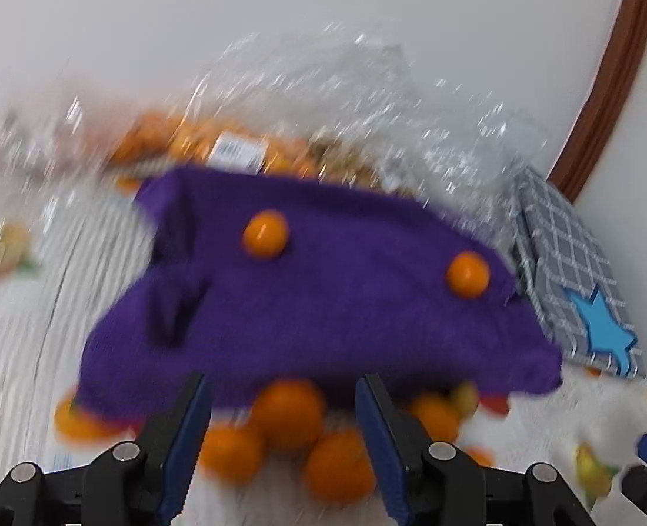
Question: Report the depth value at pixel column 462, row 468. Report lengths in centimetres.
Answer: 6.8 centimetres.

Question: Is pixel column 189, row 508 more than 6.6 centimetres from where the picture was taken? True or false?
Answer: True.

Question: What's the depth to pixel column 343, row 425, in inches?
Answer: 8.2 inches.

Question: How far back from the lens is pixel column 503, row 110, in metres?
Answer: 0.313 metres.

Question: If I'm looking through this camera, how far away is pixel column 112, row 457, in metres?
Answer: 0.062 metres.

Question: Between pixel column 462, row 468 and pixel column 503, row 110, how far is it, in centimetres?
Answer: 35.1 centimetres.

